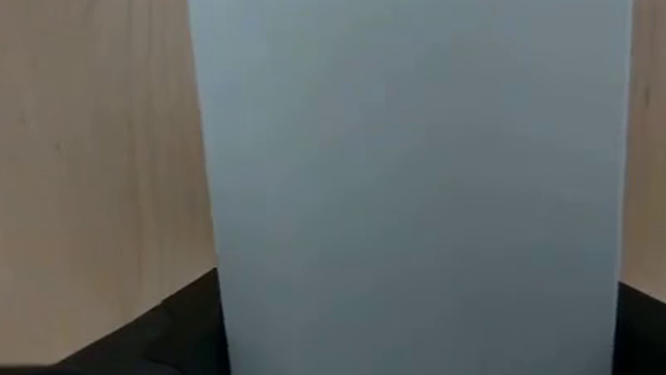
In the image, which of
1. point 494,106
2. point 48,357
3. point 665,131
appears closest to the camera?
point 494,106

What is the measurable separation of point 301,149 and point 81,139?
7.4cm

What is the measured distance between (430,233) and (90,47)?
0.284 ft

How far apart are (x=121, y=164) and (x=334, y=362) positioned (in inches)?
2.84

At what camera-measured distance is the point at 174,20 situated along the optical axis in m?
0.111

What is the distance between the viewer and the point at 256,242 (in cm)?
6.8

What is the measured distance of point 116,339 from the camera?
0.067 meters

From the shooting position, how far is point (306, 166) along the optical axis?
0.065m

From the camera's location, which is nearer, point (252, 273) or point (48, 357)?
point (252, 273)

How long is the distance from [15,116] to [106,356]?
7.9 centimetres

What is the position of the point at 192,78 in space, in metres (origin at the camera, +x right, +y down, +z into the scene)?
(-0.029, -0.023, 0.113)

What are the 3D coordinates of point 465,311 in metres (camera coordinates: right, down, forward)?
(0.017, 0.016, 0.068)

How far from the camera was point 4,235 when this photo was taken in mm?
126

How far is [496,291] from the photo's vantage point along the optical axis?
67 millimetres

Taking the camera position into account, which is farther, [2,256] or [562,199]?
[2,256]

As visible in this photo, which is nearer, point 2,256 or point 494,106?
point 494,106

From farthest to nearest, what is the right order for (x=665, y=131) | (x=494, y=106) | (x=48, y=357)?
1. (x=48, y=357)
2. (x=665, y=131)
3. (x=494, y=106)

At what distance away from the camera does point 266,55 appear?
0.063 m

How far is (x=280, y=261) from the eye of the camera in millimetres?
69

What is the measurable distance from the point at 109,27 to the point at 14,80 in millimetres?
25

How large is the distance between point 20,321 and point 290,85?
10.6 centimetres

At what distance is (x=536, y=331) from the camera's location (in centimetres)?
6.8

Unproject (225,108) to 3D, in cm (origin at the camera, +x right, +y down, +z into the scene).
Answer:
(-1.3, -1.0, 6.5)
